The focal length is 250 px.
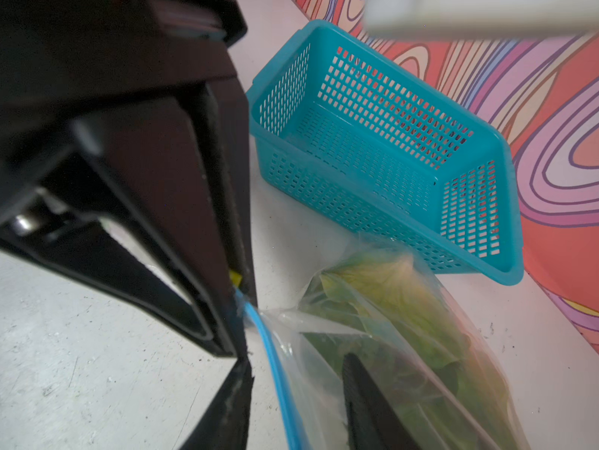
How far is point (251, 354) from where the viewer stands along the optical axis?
0.26 meters

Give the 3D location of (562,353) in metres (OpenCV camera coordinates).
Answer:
(0.410, 0.186, 0.398)

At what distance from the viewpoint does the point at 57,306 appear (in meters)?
0.22

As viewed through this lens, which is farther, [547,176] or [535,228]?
[535,228]

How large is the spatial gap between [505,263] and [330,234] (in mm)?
205

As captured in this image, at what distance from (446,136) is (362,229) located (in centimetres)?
23.1

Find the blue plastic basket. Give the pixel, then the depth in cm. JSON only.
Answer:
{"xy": [376, 128], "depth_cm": 45.5}

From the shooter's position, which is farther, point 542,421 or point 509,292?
point 509,292

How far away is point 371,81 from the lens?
0.41 meters

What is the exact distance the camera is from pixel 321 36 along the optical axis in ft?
1.25

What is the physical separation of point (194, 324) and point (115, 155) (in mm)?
65

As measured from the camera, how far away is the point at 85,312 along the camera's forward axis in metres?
0.23

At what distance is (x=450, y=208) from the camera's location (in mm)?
415

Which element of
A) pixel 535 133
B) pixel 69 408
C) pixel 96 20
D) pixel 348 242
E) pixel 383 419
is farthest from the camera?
pixel 535 133

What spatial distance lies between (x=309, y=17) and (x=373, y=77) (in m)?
0.34

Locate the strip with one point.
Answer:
(279, 374)

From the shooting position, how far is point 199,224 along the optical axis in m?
0.07

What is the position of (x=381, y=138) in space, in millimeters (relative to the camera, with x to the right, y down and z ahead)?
(149, -148, 463)

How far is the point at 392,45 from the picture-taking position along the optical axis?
0.51 meters
